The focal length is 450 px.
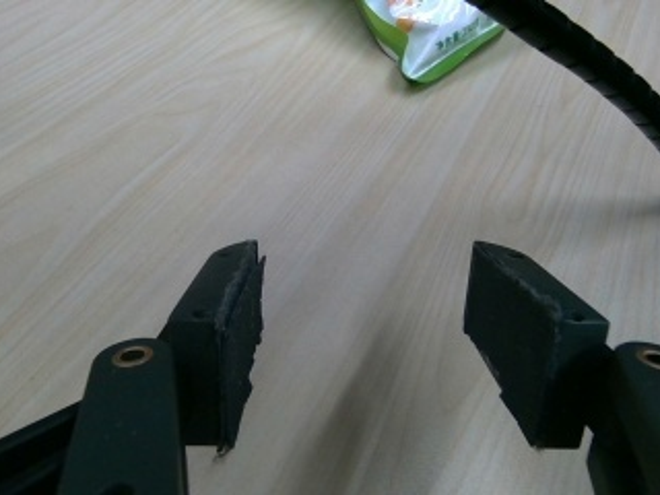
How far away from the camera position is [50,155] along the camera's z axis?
0.691ft

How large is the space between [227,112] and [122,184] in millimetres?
67

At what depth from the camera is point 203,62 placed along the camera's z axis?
260mm

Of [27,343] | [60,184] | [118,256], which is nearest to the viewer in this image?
[27,343]

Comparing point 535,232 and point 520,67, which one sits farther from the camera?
point 520,67

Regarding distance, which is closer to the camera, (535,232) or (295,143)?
(535,232)

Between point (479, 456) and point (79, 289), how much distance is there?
15.6cm

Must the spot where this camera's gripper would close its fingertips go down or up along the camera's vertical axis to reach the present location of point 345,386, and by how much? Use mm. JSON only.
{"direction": "down", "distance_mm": 41}

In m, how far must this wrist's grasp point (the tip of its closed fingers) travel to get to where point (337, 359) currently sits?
0.058

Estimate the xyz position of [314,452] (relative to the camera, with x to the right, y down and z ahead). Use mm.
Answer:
(-5, 66, 142)

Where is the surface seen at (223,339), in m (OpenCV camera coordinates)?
(-0.017, 0.015, 0.072)

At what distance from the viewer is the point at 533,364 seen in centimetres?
7.8

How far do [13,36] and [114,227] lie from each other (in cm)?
17.3

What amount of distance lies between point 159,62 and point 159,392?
24.6 centimetres

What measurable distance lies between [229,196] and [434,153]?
103 mm

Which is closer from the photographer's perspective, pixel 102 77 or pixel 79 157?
pixel 79 157

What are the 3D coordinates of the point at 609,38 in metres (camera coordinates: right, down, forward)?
(0.189, -0.141, 0.301)

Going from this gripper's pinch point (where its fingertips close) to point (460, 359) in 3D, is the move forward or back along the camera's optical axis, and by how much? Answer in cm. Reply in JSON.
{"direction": "forward", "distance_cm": 5.0}

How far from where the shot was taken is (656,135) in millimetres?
153

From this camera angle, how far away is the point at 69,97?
0.773 feet

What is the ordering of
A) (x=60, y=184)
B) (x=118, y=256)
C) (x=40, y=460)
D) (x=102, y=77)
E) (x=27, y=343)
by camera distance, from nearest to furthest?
(x=40, y=460) < (x=27, y=343) < (x=118, y=256) < (x=60, y=184) < (x=102, y=77)

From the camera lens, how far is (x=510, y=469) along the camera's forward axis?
0.467 feet

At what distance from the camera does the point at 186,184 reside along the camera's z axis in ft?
0.672

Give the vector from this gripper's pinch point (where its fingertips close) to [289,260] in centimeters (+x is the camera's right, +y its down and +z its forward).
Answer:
(-2.5, -0.2, 7.0)

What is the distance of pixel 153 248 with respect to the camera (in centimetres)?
18.4

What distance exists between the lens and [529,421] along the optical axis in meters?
0.079

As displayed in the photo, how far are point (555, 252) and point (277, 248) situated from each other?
0.120 metres
